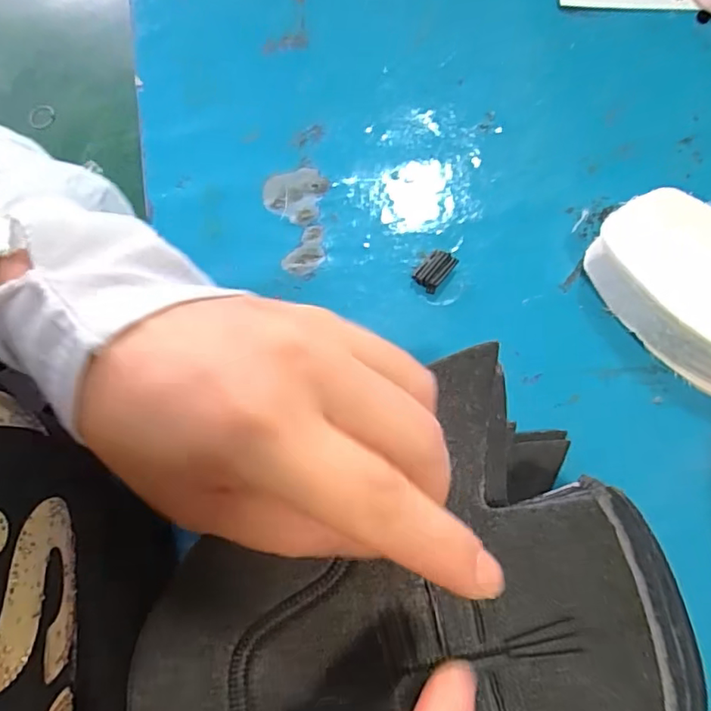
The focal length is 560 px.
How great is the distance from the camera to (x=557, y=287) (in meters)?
0.295

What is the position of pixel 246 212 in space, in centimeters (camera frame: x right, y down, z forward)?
(-6.2, -8.1, 31.6)

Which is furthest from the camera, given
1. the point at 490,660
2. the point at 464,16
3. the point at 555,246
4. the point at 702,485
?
the point at 464,16

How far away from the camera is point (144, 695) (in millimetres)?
191

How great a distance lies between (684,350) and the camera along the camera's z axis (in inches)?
10.49

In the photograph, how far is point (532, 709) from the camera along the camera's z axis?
0.186m

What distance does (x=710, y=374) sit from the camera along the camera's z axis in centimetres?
26.9

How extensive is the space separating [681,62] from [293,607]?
35.9cm

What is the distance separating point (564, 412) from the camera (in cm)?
28.0

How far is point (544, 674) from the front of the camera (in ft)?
0.621

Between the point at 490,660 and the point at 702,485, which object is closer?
the point at 490,660

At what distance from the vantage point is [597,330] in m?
0.290

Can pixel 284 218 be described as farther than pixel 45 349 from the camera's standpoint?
Yes

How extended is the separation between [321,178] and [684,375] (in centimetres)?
21.7

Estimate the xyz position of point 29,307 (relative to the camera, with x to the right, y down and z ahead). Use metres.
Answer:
(-0.102, -0.015, 0.175)

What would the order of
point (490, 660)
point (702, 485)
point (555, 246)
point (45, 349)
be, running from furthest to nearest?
point (555, 246) → point (702, 485) → point (490, 660) → point (45, 349)

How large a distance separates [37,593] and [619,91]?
37.0 cm

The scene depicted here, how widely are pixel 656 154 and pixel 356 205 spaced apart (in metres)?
0.170

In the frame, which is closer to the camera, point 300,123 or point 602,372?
point 602,372

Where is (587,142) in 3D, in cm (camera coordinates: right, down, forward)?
(13.0, -11.9, 31.2)

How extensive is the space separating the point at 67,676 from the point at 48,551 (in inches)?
1.77

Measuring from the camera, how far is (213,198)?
0.319 metres

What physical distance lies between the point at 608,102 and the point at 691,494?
0.712 feet
